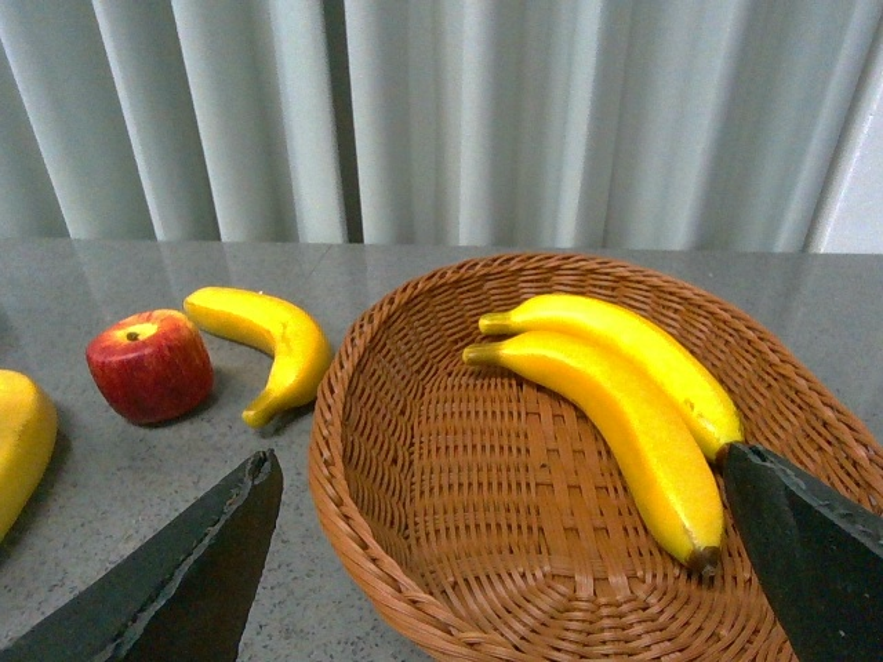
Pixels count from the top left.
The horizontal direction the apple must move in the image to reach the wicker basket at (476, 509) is right.
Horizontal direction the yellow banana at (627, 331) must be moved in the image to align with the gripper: left.
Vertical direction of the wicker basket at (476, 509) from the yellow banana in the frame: down
